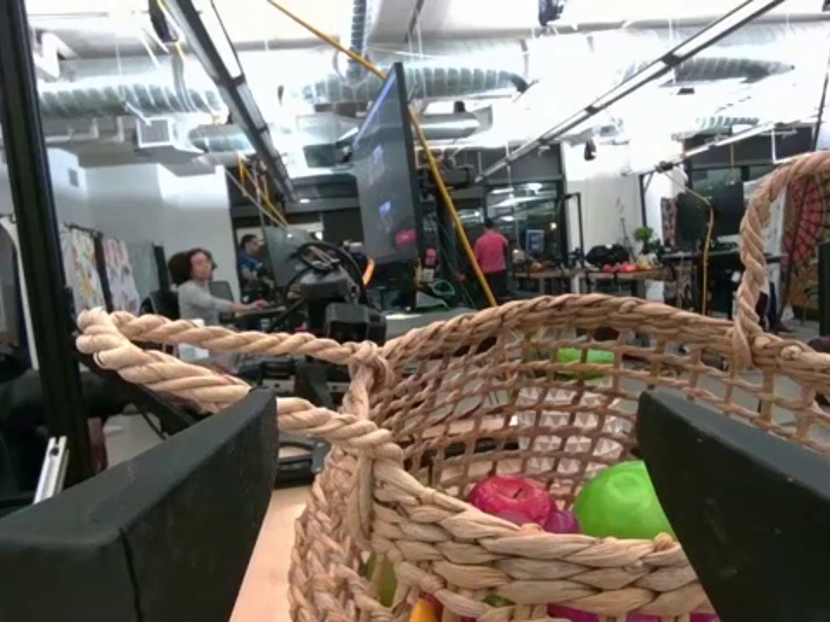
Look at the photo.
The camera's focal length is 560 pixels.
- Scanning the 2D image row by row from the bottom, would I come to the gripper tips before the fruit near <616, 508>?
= no
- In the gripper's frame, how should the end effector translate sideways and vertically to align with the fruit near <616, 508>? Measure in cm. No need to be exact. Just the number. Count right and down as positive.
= [+10, +14]
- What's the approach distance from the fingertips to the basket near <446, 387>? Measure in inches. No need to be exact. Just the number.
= 10
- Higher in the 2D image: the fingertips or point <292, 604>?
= the fingertips
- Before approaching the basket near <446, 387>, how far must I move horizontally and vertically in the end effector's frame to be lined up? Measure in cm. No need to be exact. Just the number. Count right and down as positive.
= [+1, +13]
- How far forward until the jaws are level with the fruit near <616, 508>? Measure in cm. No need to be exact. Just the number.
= 14
